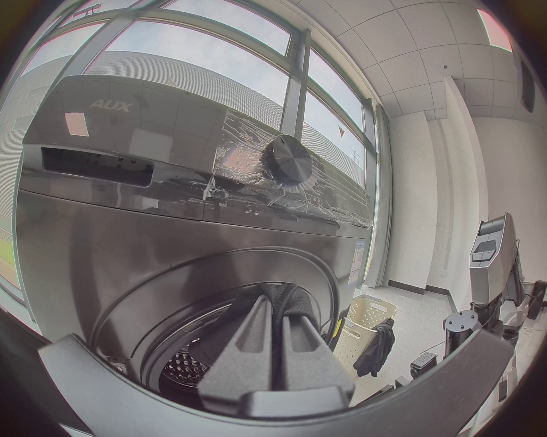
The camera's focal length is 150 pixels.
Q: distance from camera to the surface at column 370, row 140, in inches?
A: The surface at column 370, row 140 sits about 65.4 in away.
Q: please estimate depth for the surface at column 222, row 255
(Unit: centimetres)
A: The depth is 14.5 cm.
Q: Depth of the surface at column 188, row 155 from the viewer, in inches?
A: About 4.4 in.
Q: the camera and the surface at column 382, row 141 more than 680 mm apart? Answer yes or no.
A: yes
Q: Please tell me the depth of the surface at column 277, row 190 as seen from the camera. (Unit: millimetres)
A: Maybe 156 mm.
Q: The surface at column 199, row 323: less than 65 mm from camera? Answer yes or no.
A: no
